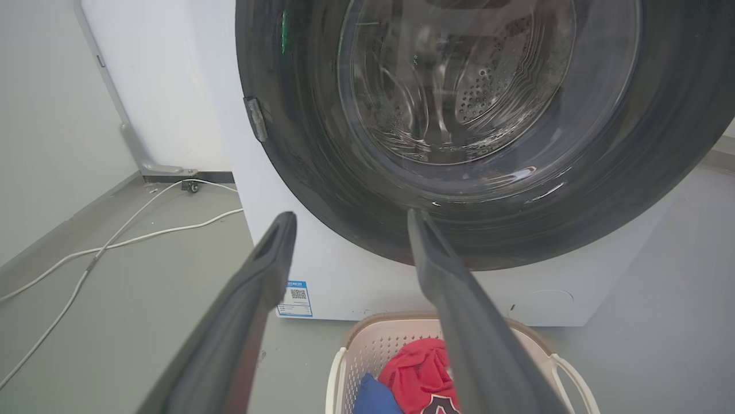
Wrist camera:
Prompt: Estimate how far from the lens the washing machine door at (x=649, y=173) is. (Unit: mm)
Response: approximately 292 mm

Prompt: Can you tell if the point at (x=142, y=122) is closer to the camera than the point at (x=457, y=226)? (yes/no)
Response: no

Prompt: Distance of the point at (x=401, y=25) from the lens? (Unit: mm)
Response: approximately 307 mm

Prompt: How far apart are the washing machine door at (x=649, y=173) and the point at (x=170, y=157) in real space, point to point? (Unit: mm)
Response: approximately 1284 mm

